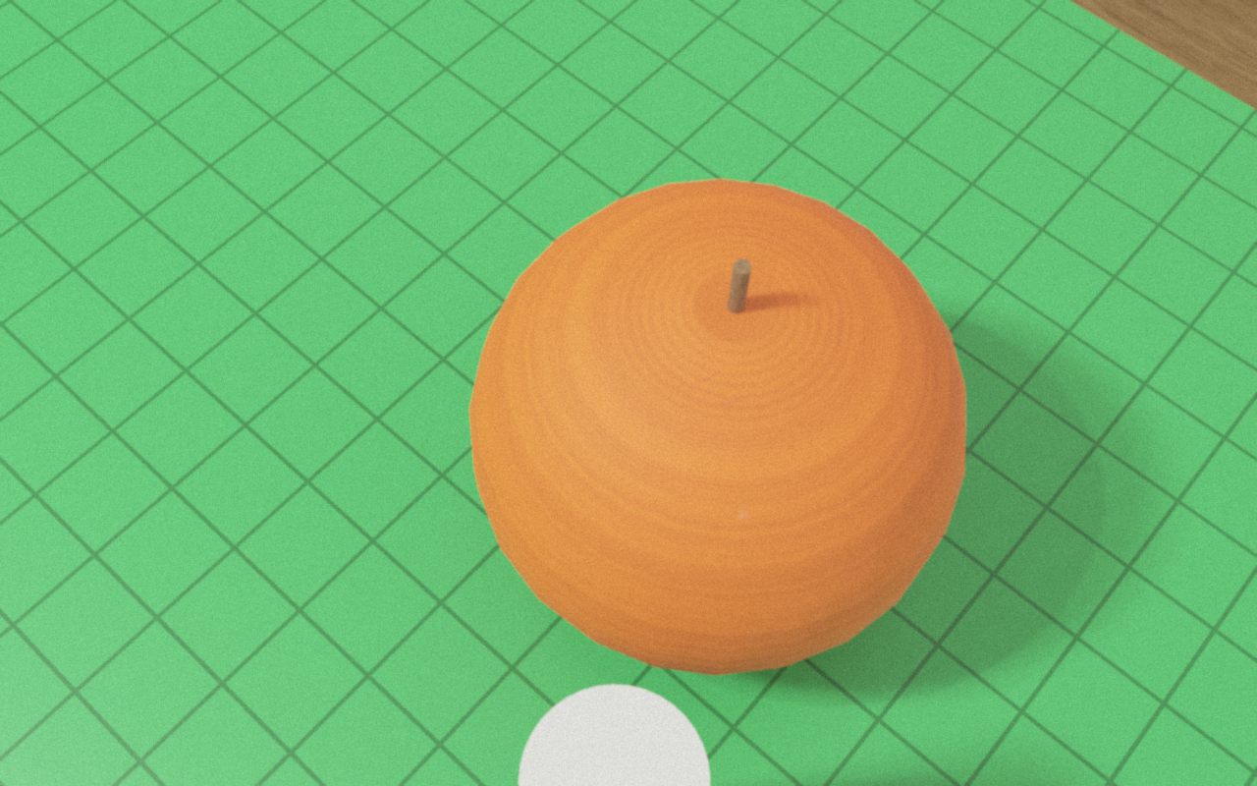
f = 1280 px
closer to camera: point (564, 702) or point (516, 560)? point (564, 702)
How far from point (364, 128) is point (724, 276)? Roughly 0.137 m in a straight line.
Would you say point (724, 276) sits under 0.12 m away from the camera? no
